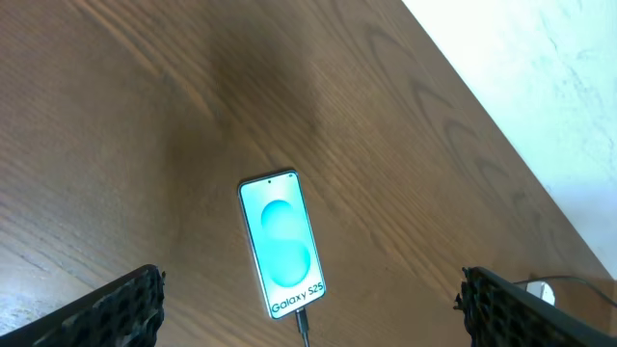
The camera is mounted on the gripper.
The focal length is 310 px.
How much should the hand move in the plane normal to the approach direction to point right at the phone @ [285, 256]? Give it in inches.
Left: 1.0 in / down: 6.1 in.
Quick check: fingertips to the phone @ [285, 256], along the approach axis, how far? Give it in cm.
~19.0 cm.
